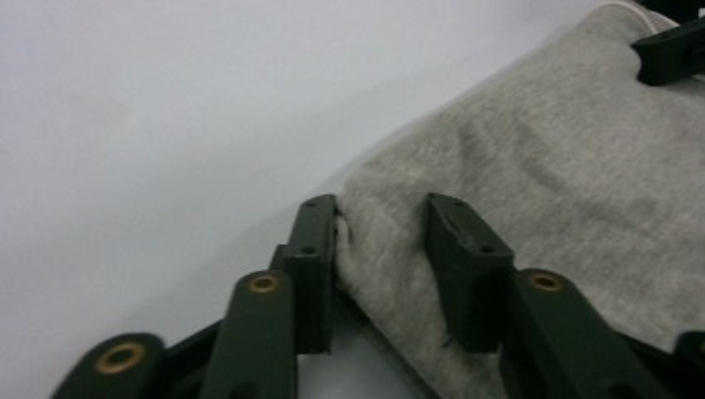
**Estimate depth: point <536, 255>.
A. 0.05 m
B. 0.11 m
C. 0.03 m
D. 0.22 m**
B.

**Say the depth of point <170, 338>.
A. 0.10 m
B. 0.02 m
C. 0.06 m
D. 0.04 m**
A.

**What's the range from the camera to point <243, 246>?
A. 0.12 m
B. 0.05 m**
A.

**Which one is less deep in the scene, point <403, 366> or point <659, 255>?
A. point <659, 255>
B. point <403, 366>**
B.

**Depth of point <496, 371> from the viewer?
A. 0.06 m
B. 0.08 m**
B.

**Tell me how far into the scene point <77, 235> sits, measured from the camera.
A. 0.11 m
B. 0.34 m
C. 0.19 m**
A.

